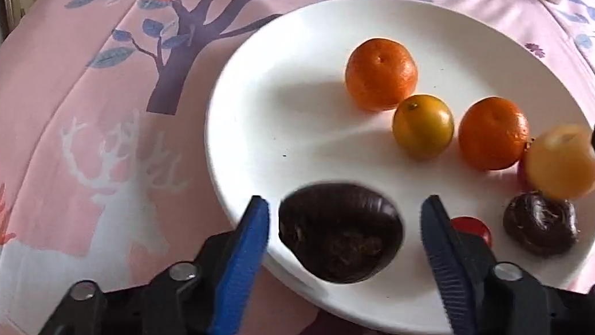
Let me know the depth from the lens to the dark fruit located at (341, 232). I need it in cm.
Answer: about 11.1 cm
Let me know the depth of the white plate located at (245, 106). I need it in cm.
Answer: about 20.9 cm
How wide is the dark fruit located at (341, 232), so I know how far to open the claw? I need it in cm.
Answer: about 4.3 cm
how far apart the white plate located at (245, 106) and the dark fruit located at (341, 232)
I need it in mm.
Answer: about 122 mm
